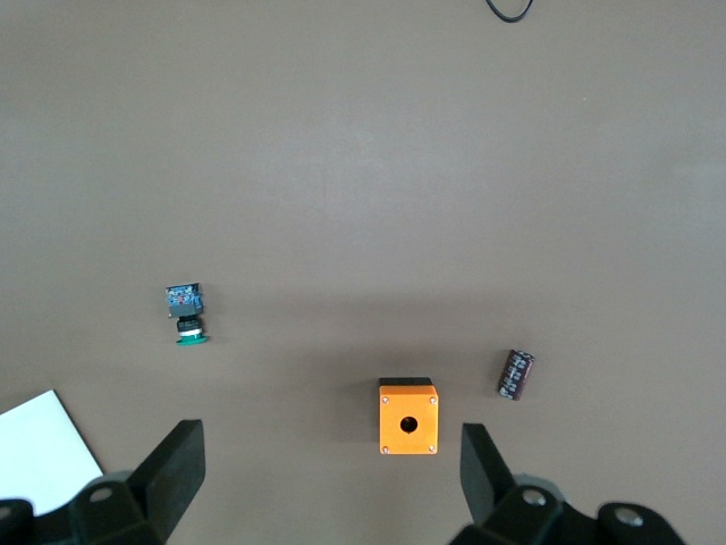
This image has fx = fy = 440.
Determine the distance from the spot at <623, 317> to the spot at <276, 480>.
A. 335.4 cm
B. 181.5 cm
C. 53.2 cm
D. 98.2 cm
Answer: C. 53.2 cm
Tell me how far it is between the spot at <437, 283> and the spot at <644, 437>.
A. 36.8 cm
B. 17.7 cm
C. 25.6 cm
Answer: A. 36.8 cm
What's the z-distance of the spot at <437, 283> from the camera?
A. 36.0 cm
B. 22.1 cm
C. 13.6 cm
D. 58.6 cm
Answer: D. 58.6 cm
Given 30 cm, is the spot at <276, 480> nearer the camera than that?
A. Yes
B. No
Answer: B. No
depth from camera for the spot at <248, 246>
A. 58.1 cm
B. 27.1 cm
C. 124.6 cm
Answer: A. 58.1 cm
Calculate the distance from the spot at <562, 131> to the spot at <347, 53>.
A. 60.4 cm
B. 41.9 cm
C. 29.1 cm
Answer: C. 29.1 cm
